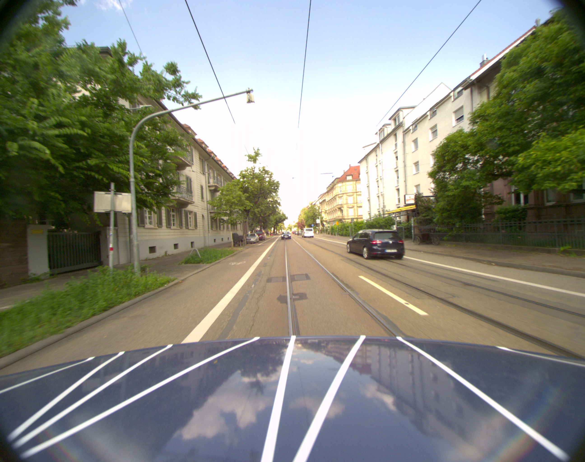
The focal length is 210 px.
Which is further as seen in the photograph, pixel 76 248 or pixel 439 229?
pixel 439 229

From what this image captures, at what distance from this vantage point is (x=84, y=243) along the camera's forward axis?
1087 cm

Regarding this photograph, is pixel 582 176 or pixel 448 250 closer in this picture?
pixel 582 176

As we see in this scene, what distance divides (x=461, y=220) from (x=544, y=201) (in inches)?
167

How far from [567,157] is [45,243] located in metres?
17.7

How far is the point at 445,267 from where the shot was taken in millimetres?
8593

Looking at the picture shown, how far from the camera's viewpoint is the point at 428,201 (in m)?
17.4

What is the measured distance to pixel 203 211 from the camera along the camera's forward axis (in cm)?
2364

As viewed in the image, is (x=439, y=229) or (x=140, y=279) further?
(x=439, y=229)

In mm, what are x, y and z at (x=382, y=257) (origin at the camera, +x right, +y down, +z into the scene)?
(3545, 950, 8181)

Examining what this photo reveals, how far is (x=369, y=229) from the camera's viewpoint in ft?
87.0

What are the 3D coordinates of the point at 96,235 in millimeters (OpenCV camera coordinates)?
(-9846, 101, 10276)

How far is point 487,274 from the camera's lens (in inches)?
286

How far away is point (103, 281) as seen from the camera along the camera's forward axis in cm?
628

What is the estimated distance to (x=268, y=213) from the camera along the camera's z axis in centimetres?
4115

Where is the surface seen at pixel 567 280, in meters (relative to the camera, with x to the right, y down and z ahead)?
(8.21, 1.40, 6.16)

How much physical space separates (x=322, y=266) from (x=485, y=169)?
897cm

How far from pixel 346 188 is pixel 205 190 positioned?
153 feet

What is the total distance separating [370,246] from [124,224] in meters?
13.1

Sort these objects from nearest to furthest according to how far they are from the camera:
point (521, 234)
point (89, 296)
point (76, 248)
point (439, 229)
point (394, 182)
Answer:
1. point (89, 296)
2. point (76, 248)
3. point (521, 234)
4. point (439, 229)
5. point (394, 182)

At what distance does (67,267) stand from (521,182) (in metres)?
21.4

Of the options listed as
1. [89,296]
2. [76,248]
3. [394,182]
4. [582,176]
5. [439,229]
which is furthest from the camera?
[394,182]

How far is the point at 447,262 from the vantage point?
1004 centimetres
